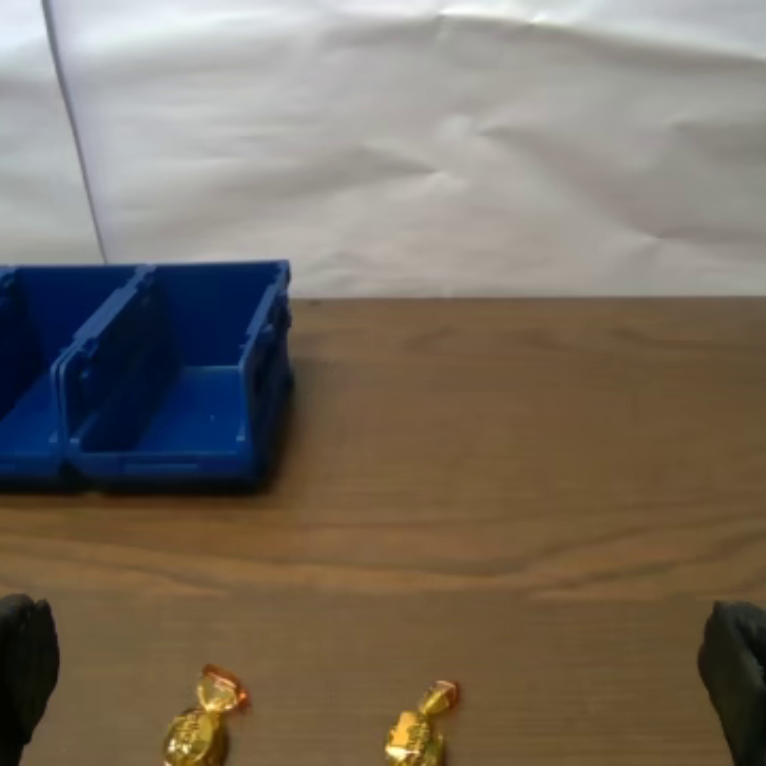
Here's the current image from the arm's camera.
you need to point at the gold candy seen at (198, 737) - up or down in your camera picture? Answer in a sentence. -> For the jaws to point directly at the gold candy seen at (198, 737), the camera frame direction is down.
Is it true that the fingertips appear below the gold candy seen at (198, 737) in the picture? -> No.
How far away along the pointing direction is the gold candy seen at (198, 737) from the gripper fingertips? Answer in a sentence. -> The forward distance from the fingertips along the gripper's axis to the gold candy seen at (198, 737) is 88 mm.
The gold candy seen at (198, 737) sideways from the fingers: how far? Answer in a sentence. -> The TCP must translate sideways to align with the gold candy seen at (198, 737), by 70 mm to the left.
